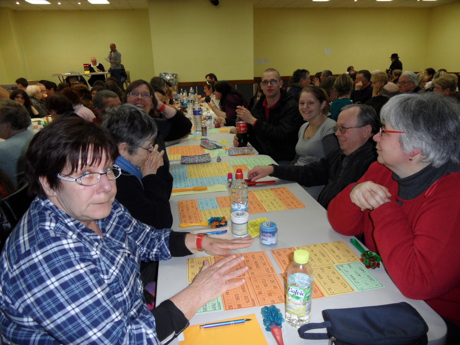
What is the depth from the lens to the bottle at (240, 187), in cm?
130.5
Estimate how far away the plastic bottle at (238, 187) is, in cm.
130.5
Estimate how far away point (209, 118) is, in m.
3.648
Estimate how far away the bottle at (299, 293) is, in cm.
79.0
